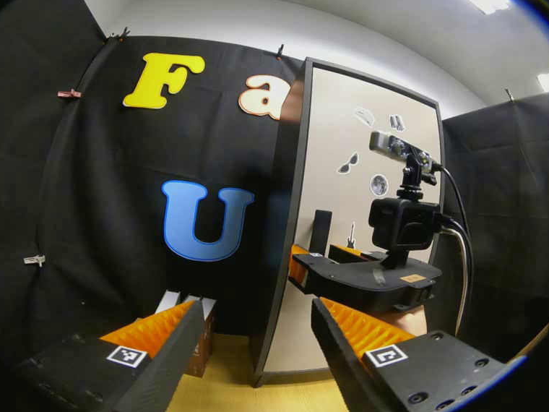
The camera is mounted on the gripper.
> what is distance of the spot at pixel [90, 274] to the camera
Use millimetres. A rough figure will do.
roughly 613 mm
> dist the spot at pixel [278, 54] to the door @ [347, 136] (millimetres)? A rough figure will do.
roughly 800 mm
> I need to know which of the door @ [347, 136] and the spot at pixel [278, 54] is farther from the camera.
the spot at pixel [278, 54]
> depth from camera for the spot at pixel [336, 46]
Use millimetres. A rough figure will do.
roughly 1033 mm
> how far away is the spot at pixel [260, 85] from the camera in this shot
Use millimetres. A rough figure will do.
roughly 835 mm
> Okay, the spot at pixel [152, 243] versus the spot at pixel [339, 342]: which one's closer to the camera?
the spot at pixel [339, 342]
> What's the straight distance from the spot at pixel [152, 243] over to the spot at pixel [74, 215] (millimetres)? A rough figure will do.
roughly 334 mm
